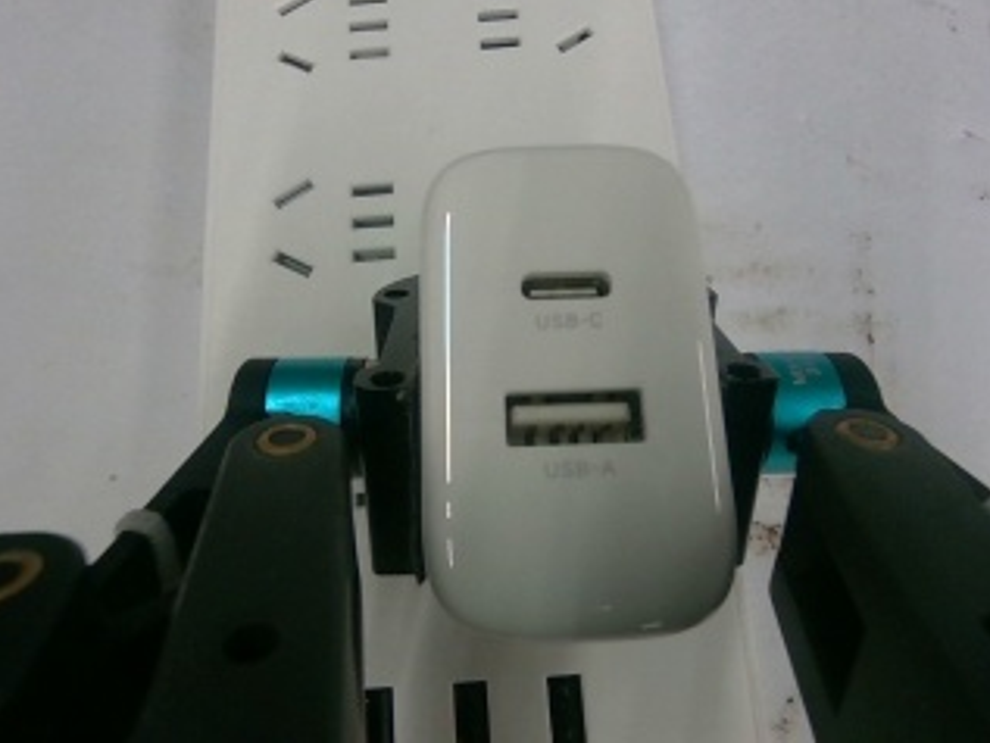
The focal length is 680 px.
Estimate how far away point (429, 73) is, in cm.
12.8
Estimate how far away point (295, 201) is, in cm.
12.2
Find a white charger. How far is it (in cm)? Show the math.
Position in the image: (579, 488)
Opposite edges: (579, 148), (579, 635)
Size in the image = 635 - 148 = 487 px
True size ≈ 5.8 cm
Distance from the camera = focal length × true size / size in the image = 680 × 5.8 / 487 = 8.1 cm
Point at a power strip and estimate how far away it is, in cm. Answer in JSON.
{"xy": [370, 82], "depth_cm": 12.8}
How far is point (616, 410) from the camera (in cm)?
7.8
